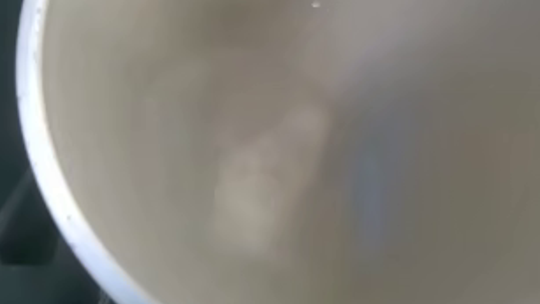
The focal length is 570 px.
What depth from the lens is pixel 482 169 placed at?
104mm

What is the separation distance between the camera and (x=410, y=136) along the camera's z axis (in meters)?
0.127

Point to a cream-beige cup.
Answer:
(350, 72)

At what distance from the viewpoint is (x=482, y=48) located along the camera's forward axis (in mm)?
102

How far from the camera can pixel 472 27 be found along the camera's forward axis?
102 mm

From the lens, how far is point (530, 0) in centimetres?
8.9

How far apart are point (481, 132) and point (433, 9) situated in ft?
0.082

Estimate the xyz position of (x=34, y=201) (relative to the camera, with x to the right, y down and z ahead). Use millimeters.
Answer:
(-35, 7, 85)

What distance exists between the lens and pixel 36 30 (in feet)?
0.217

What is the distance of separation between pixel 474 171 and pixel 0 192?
10.88 inches

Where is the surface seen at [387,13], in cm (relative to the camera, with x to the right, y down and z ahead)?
(2.4, -2.8, 11.5)

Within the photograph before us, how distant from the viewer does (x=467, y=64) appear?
107 mm

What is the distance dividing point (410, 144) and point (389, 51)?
0.021 metres

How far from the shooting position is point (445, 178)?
0.115 meters
